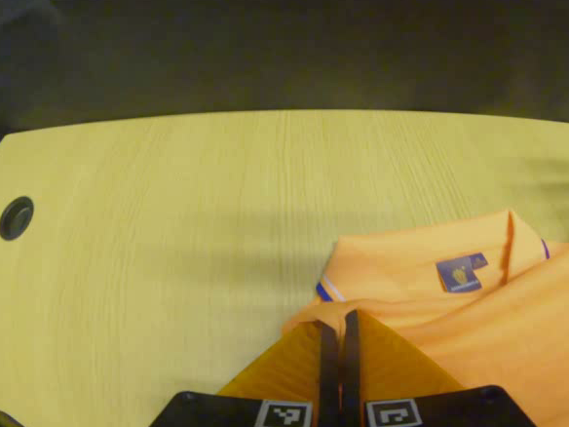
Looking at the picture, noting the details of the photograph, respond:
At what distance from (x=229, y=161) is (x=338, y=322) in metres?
0.190

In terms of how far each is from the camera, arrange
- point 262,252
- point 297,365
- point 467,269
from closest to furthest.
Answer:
point 297,365, point 467,269, point 262,252

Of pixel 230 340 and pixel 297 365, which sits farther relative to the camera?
pixel 230 340

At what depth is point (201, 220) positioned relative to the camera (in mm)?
244

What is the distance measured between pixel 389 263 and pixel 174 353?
158mm

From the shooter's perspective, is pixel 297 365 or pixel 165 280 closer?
pixel 297 365

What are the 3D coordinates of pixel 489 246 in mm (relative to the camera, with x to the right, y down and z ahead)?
(128, 28, 167)

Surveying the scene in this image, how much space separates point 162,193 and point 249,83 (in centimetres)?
13.4

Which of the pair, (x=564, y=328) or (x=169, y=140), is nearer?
(x=564, y=328)

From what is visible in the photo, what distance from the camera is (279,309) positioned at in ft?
0.663

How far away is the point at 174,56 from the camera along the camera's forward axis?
22.3 cm

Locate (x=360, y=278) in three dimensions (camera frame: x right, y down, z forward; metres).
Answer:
(0.041, 0.042, 0.168)

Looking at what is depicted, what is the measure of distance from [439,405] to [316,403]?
33mm

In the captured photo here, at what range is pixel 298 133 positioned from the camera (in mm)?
281

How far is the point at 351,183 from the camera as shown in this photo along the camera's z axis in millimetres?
250

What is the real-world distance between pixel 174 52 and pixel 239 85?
6.9cm

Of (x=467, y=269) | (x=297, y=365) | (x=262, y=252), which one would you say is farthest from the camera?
(x=262, y=252)

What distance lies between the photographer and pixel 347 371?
88 mm

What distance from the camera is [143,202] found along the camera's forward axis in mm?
258

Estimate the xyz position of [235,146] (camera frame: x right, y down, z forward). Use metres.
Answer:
(-0.047, -0.068, 0.279)

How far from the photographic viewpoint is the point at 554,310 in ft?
0.422

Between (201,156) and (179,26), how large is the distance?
0.132m

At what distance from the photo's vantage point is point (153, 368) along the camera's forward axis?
17.9cm
